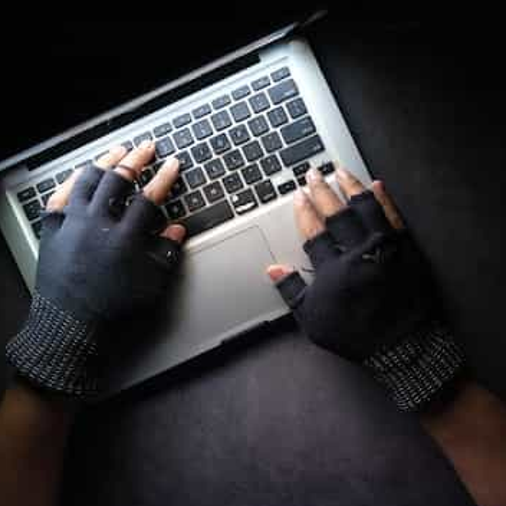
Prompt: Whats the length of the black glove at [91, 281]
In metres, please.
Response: 0.196 metres

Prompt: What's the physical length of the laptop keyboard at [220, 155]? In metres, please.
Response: 0.267 metres

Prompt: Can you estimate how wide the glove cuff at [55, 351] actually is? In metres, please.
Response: 0.078 metres

